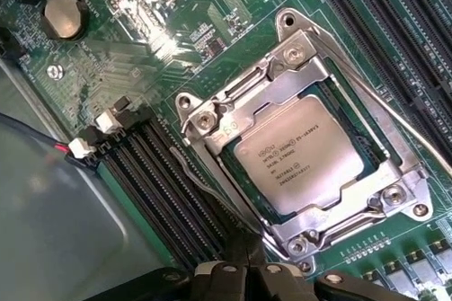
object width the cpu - 43 mm.
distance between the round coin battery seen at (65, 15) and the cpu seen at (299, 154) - 124 mm.
